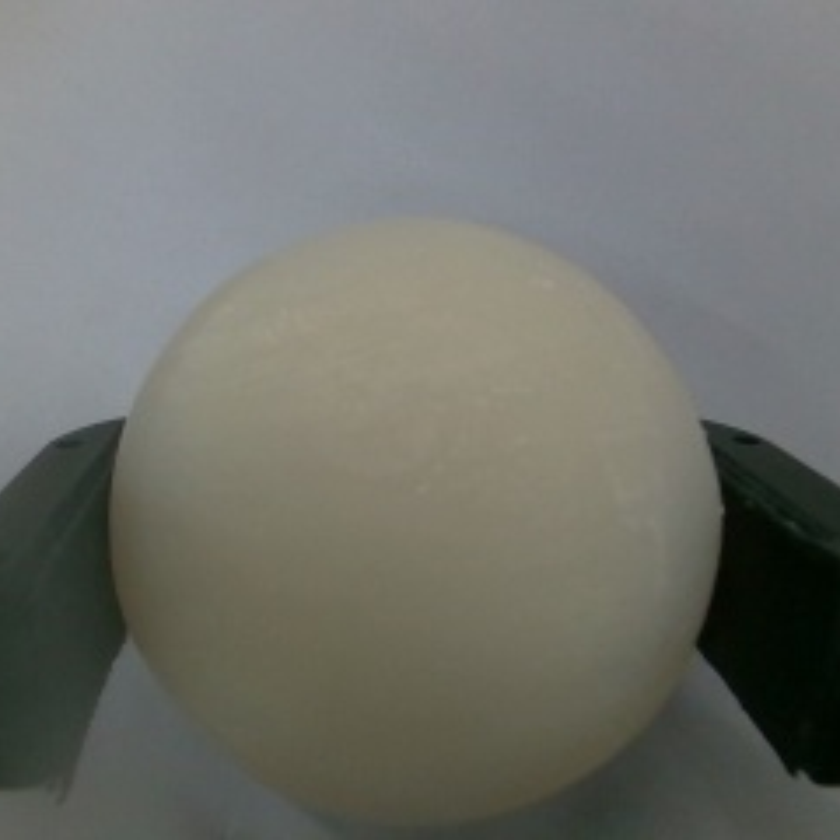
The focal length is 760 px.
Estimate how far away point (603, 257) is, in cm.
12.2
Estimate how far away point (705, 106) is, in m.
0.13
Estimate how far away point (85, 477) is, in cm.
8.2
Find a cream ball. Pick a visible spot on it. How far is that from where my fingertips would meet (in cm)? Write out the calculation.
Where the fingertips would meet: at (391, 463), depth ≈ 11.2 cm
Cream ball: at (418, 488), depth ≈ 6.9 cm
Forward = object depth − fingertip depth = 6.9 − 11.2 = -4.3 cm
Right of the fingertips ≈ -0.1 cm
Down from the fingertips ≈ 0.0 cm
Distance = √(forward² + right² + down²) = √((-4.3)² + (-0.1)² + 0.0²) = 4.3 cm
